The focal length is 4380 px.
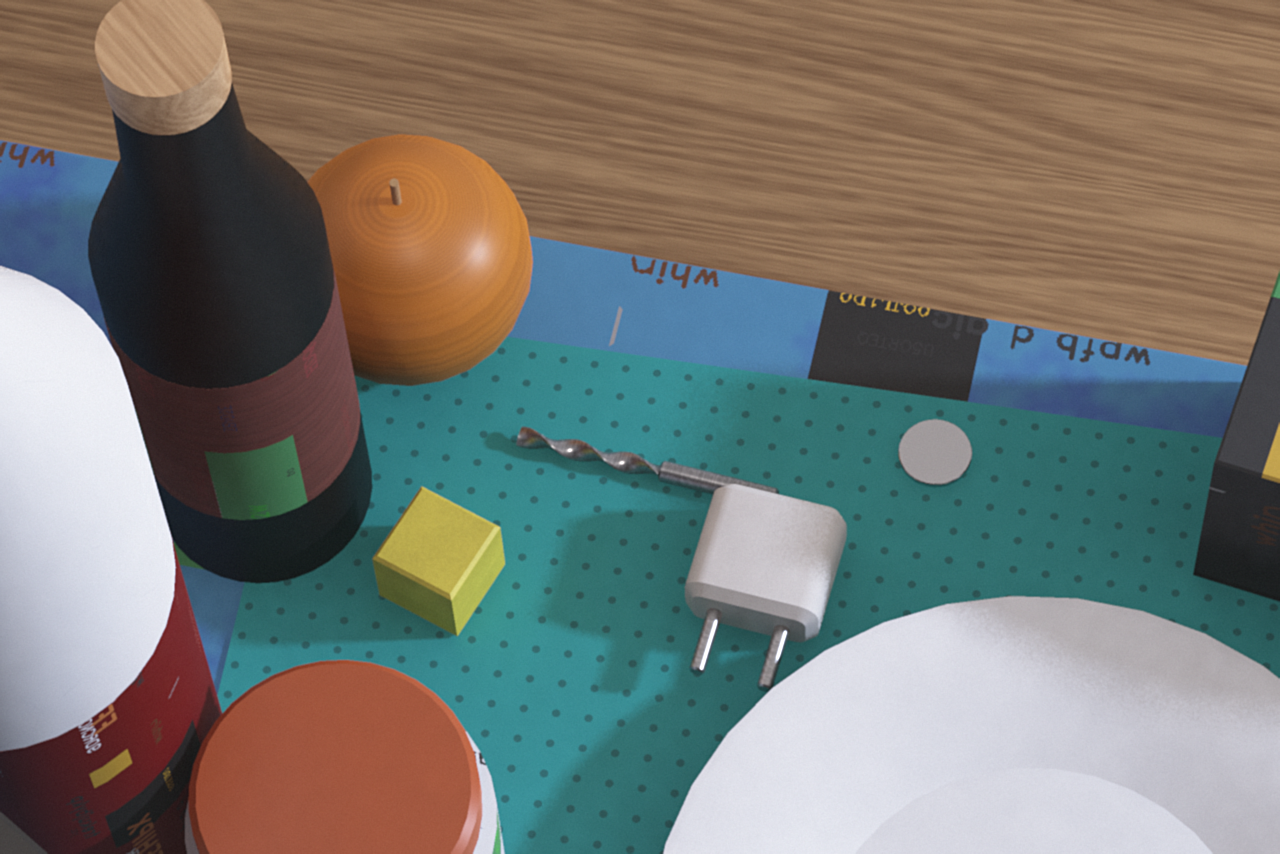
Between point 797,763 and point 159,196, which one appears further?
point 797,763

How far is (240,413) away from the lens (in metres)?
1.120

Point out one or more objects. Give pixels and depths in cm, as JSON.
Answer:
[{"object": "cube", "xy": [439, 561], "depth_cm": 118.3}]

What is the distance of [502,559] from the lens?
47.41 inches

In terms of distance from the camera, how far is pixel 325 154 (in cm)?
234.2

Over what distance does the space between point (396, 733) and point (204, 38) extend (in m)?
0.182

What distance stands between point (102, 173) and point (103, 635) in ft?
0.993

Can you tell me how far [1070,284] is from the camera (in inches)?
90.23

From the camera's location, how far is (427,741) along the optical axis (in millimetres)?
1079

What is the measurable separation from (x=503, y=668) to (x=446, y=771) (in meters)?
0.122

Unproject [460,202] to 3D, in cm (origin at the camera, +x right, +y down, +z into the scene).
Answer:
(-4.9, -6.1, 119.2)

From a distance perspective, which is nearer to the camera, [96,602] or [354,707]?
[96,602]

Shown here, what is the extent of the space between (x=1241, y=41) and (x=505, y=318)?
1220 millimetres

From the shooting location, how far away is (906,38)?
2.365 m

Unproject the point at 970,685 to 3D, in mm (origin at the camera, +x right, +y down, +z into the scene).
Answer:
(89, 69, 1175)

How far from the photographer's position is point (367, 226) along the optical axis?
3.895ft

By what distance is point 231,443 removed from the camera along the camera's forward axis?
44.65 inches

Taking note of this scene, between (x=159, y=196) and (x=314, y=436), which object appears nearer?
(x=159, y=196)
